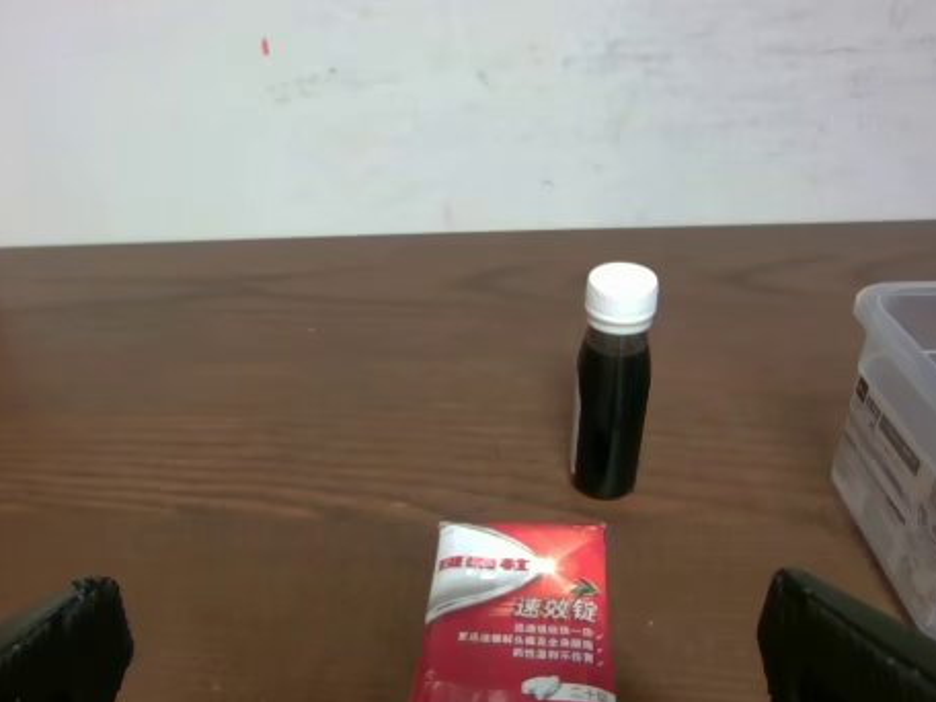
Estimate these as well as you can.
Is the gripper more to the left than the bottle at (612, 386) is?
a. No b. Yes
b
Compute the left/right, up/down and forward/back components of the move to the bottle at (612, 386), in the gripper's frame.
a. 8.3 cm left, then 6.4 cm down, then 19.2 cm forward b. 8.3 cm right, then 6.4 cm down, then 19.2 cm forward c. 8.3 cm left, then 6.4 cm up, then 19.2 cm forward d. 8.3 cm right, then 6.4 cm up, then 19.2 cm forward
b
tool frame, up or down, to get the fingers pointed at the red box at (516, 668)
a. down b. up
a
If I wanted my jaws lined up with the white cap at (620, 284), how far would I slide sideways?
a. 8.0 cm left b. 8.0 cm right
b
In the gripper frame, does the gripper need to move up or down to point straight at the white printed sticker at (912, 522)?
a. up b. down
b
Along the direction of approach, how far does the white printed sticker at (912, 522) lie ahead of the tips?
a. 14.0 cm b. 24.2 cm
a
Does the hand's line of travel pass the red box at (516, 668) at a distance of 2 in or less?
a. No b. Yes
a
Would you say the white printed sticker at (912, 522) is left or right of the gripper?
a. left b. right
b
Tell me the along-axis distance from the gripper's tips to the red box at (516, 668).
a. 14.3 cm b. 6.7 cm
b
